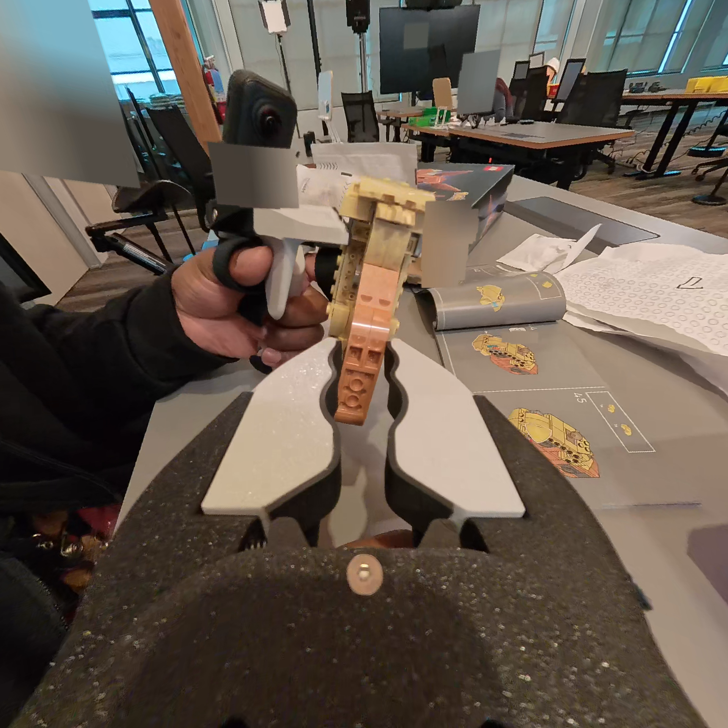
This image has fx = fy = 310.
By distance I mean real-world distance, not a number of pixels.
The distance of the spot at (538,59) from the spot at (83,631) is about 679.8 cm.
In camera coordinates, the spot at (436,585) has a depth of 4.9 cm.
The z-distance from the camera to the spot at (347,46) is 485.6 cm.
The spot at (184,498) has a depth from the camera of 6.4 cm.
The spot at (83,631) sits 4.6 cm from the camera.
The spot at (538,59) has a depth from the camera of 445.4 cm.
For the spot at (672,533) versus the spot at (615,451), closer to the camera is the spot at (672,533).
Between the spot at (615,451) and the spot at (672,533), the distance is 5.1 cm.
